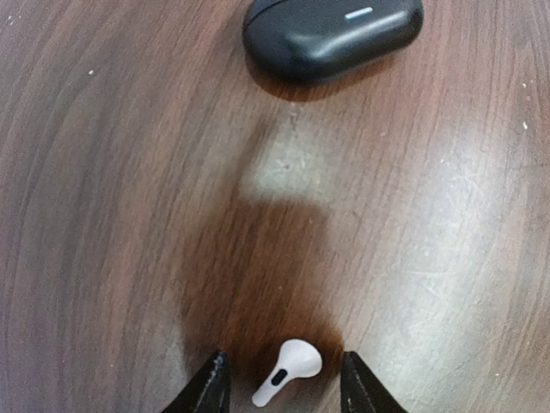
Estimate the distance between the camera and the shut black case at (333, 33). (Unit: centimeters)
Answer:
7.3
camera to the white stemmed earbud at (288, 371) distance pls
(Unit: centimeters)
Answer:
8.6
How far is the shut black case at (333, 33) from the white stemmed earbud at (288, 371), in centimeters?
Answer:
10.6
